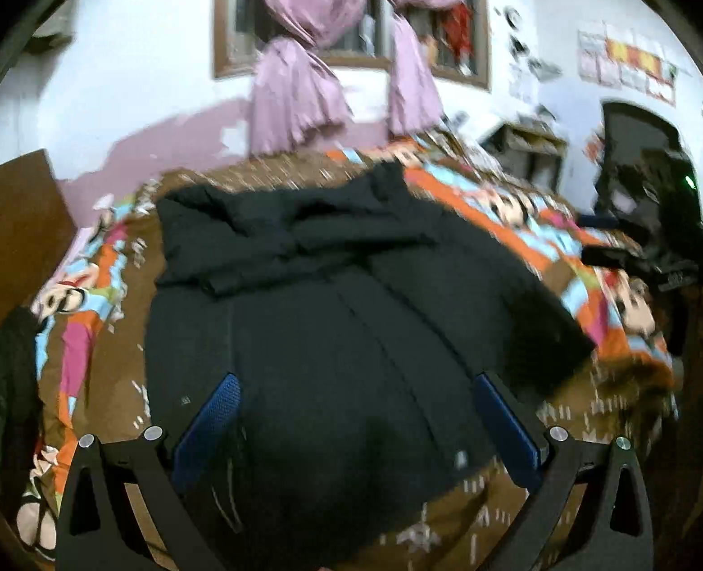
Tell me the distance between the camera and point [523, 369]. Give it in cm.
Answer:
~25.3 cm
Can you tell how far point [291, 229] is from the camera in cm?
Answer:
~37.1 cm
the depth at point [349, 193] in cm?
Answer:
~45.2 cm
Depth of point [297, 367] from the viewer in cm?
Answer:
~22.6 cm
